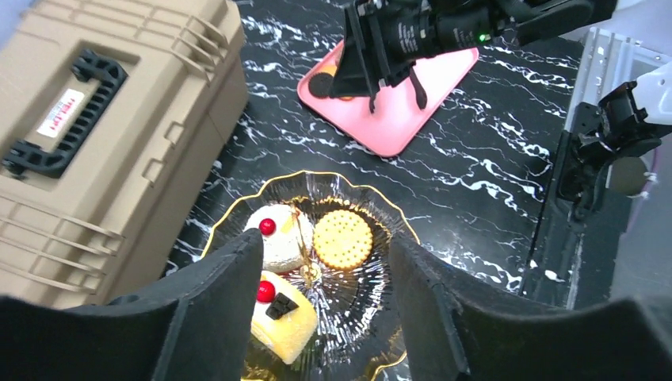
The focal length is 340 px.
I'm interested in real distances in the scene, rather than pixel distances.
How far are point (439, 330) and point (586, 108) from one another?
710 millimetres

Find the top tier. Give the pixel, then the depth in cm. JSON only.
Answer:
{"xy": [317, 176], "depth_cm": 29.2}

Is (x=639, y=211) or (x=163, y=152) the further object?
(x=639, y=211)

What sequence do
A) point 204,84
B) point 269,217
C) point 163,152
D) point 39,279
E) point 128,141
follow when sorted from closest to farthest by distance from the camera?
point 269,217 < point 39,279 < point 128,141 < point 163,152 < point 204,84

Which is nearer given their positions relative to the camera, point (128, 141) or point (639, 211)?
point (128, 141)

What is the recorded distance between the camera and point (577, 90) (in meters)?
0.628

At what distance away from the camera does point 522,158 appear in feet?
1.895

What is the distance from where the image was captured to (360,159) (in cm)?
57.3

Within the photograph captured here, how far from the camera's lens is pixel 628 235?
0.532m

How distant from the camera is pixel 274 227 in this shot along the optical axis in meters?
0.253

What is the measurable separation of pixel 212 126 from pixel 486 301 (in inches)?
19.44

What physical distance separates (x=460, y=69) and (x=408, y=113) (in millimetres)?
142

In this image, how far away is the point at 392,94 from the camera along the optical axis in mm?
614

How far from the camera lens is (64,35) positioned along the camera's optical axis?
38.3cm

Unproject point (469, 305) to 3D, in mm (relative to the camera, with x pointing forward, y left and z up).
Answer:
(68, -28, -22)

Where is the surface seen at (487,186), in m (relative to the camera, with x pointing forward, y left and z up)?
(0.559, -0.259, 0.013)

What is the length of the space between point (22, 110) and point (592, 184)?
769mm

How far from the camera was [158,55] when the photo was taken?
37.4cm
